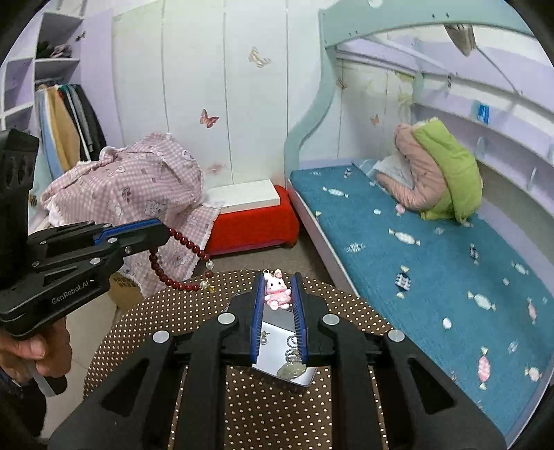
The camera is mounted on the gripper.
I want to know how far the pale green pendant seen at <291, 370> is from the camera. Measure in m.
0.248 meters
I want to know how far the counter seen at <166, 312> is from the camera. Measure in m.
0.334 meters
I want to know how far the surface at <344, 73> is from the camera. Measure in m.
1.159 meters
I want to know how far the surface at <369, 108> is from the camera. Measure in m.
1.334 meters
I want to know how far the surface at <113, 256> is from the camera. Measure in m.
0.100 meters
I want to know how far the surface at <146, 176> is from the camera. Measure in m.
0.786 meters
